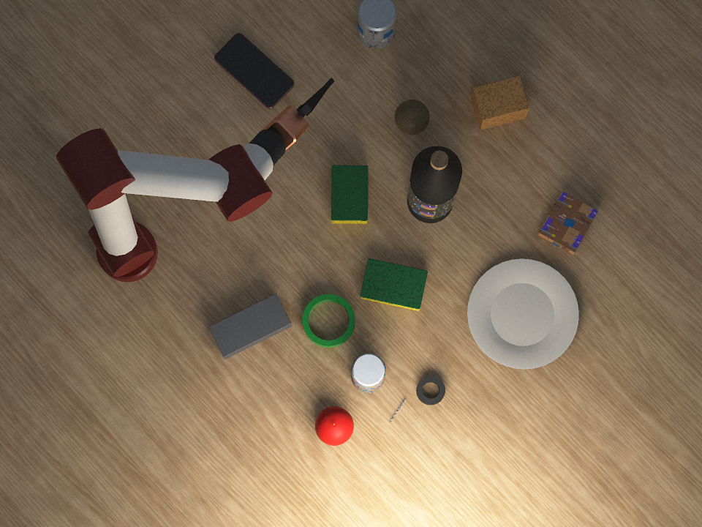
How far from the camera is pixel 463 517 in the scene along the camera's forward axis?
281.1 cm

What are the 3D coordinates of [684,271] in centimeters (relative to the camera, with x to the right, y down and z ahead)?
(62.4, 1.6, 289.5)

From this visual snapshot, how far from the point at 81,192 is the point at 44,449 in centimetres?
70.1

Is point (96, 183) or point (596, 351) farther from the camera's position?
point (596, 351)

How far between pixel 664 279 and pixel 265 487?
83.5 cm

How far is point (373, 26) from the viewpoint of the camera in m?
2.867

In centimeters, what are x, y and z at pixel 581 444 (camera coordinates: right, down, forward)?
(42.3, 33.2, 283.5)

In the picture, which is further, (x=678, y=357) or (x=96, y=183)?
(x=678, y=357)

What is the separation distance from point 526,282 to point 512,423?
264 millimetres

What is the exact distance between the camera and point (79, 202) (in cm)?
291.9

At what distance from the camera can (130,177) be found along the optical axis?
2322mm

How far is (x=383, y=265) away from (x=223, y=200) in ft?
1.700

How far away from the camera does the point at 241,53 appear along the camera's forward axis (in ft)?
9.724

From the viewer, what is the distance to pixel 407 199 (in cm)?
288.9

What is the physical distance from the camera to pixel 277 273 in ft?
9.494

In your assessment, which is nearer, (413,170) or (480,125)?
(413,170)

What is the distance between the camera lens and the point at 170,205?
291.8cm
